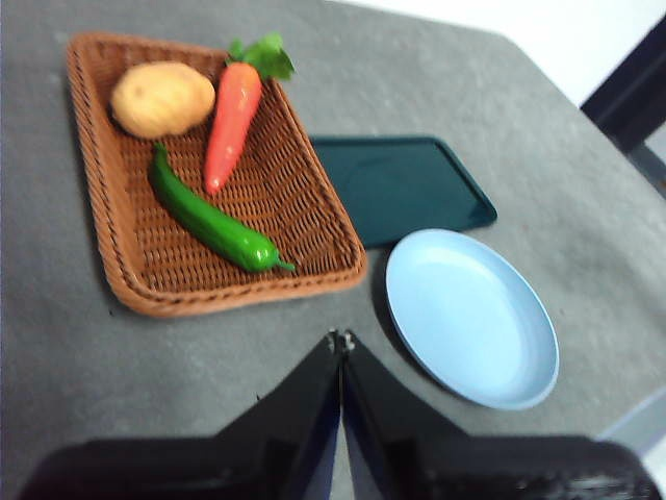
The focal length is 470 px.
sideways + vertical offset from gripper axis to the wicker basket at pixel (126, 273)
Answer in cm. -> left by 13.5 cm and down by 4.6 cm
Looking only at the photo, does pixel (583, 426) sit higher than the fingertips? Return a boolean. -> false
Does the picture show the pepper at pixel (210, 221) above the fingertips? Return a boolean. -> true
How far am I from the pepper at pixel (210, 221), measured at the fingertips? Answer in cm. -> 27.2 cm
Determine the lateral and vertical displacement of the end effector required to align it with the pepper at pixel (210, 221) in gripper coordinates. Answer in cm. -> left by 10.4 cm and down by 3.9 cm
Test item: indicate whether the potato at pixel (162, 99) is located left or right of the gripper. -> left
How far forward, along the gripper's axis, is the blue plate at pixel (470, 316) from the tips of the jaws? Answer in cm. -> 32.6 cm
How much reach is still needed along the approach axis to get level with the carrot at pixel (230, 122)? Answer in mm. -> 338 mm
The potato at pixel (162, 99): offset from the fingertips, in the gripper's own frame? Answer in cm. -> left by 15.1 cm, up by 5.1 cm and forward by 30.8 cm
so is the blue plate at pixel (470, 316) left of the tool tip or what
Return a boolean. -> false
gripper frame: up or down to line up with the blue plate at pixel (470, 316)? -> down
